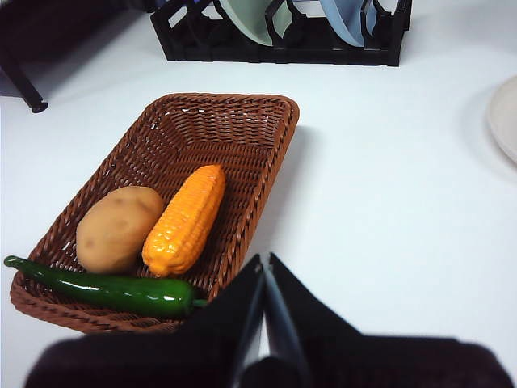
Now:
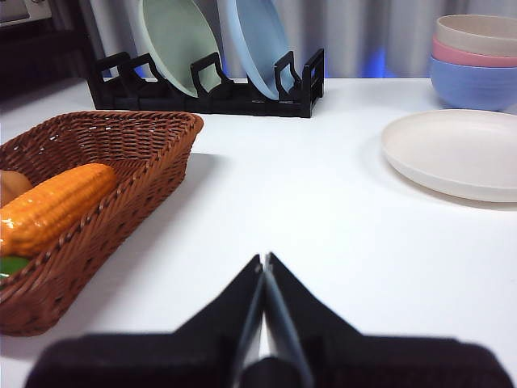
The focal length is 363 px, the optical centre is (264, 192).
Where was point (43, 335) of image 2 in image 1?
hidden
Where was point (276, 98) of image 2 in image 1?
[360, 45]
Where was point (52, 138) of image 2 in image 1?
[153, 127]
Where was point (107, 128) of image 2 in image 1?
[200, 110]
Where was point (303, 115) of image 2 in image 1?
[390, 63]
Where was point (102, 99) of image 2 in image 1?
[173, 51]
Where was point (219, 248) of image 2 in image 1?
[331, 250]
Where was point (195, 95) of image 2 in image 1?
[270, 44]
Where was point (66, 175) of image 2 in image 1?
[190, 190]
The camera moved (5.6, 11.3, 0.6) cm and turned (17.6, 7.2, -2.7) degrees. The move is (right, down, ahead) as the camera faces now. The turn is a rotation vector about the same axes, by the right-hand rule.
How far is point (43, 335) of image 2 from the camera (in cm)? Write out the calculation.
In image 1: hidden, so can't triangulate
Depth by eye: about 25.1 cm
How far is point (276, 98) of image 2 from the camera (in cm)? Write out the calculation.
In image 1: (360, 45)
Lens distortion: small
Without the rotation = (360, 45) rotated by (-17.6, -7.2, 2.7) degrees = (311, 169)
Disparity in y = 169 - 98 = 71 px
Pixels from centre = 169 - 192 = -23 px
Depth = (focal length * move down - pixels from centre * move ahead) / disparity = (363 * 11.3 - (-23) * 0.6) / 71 = (4101.9 - (-13.8)) / 71 = 4115.7 / 71 = 58.0 cm
